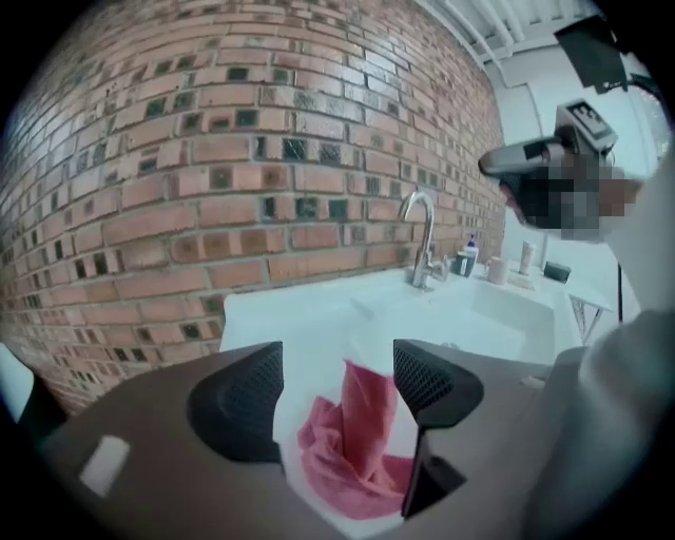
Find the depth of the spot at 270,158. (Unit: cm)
about 26.2 cm
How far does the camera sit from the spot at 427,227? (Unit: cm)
about 39.9 cm
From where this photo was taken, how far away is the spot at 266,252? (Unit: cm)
about 31.2 cm
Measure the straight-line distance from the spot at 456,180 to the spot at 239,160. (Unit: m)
about 0.744 m
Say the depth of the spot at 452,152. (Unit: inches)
about 18.8 in
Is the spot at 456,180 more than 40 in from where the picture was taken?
nope
